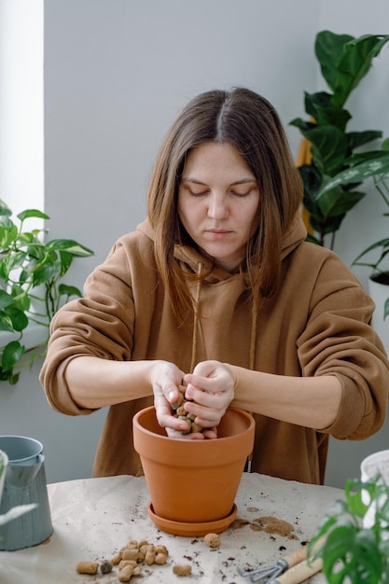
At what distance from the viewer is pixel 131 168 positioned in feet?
7.29

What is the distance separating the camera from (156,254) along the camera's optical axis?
1.64 m

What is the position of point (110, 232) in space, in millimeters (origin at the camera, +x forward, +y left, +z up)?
(2207, 220, 156)

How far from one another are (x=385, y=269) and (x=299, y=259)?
3.34 feet

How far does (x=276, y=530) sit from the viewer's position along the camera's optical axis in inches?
49.6

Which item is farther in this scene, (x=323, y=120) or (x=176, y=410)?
(x=323, y=120)

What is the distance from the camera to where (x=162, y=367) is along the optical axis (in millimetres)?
1378

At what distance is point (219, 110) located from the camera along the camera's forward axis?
1559mm

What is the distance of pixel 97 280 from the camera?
5.52 feet

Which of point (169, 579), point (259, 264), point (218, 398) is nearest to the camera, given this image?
point (169, 579)

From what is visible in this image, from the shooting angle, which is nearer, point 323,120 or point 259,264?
point 259,264

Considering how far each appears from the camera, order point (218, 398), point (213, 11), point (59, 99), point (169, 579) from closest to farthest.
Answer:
point (169, 579)
point (218, 398)
point (59, 99)
point (213, 11)

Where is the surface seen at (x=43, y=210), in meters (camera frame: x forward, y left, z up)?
(2.03, 0.37, 0.20)

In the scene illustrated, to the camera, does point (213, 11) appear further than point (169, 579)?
Yes

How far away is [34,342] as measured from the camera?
6.75ft

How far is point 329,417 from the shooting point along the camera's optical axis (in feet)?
4.75

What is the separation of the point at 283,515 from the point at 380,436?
49.6 inches

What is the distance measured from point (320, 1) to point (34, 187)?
1.25 meters

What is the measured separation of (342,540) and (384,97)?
1.99 m

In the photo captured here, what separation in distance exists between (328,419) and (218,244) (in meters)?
0.37

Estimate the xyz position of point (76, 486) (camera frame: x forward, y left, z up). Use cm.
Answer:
(140, 20, -32)

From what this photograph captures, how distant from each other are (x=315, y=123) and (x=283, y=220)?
1.16 metres

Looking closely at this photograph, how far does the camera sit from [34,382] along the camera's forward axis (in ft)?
6.96
